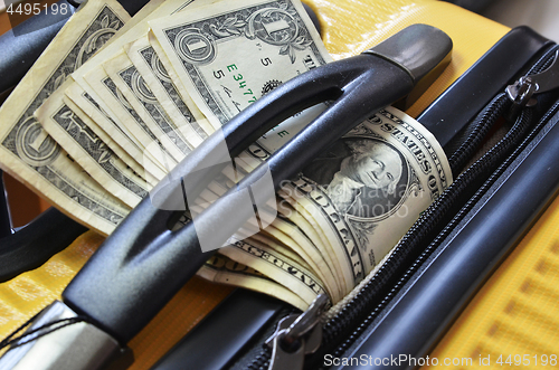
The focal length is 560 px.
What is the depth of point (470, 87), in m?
0.241
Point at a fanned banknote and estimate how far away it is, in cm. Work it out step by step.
Location: (91, 150)
Edge pixels: (44, 103), (140, 200)
Apparent size = sqrt((140 - 44)**2 + (200 - 103)**2) = 136 px
Real size ~ 5.4 cm
Distance = focal length * real size / apparent size = 560 * 5.4 / 136 = 22.2 cm
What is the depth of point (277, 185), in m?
0.198
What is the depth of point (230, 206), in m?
0.188
